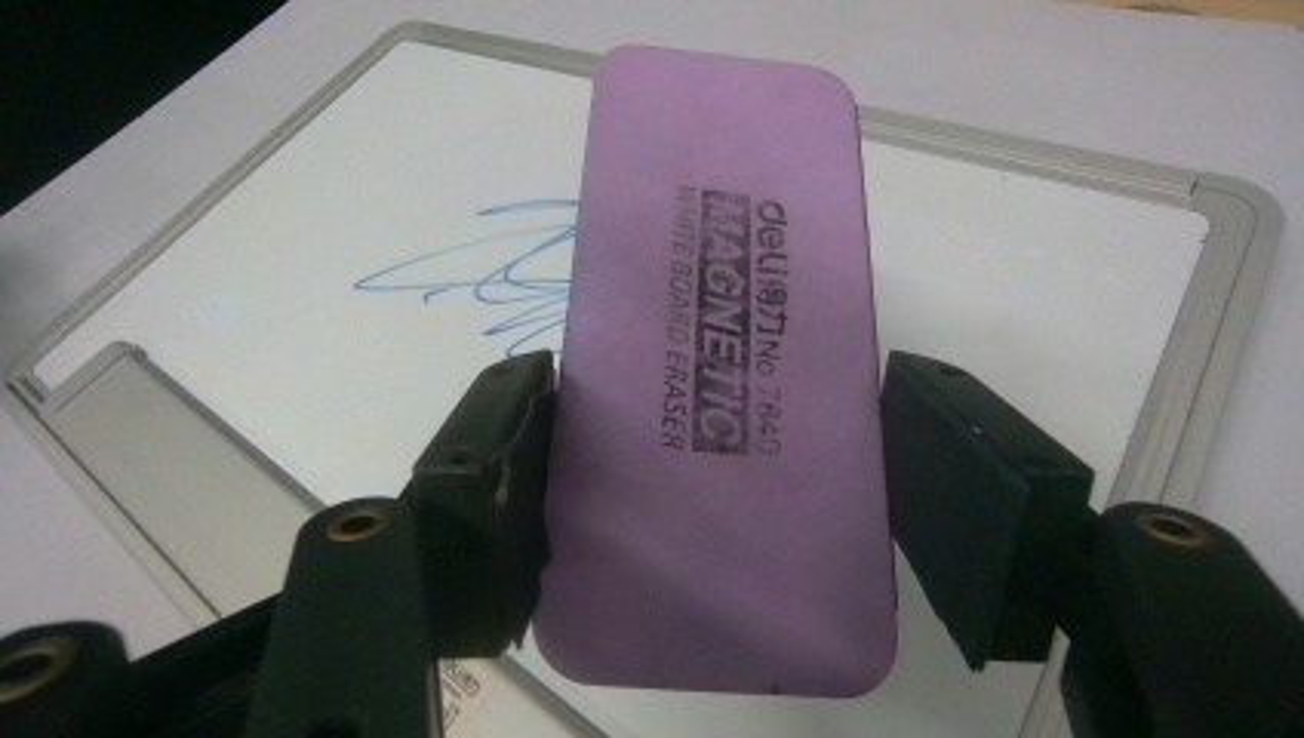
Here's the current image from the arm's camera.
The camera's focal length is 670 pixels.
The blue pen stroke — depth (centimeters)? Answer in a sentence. The blue pen stroke appears at a camera distance of 27.3 cm.
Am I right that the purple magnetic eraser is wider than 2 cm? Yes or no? Yes.
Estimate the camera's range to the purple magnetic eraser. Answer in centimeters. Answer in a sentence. From the viewpoint of this photo, the purple magnetic eraser is 8.5 cm away.
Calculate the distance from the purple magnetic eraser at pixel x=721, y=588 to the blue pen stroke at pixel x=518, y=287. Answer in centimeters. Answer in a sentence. In the real scene, the purple magnetic eraser at pixel x=721, y=588 and the blue pen stroke at pixel x=518, y=287 are separated by 20.7 cm, point to point.
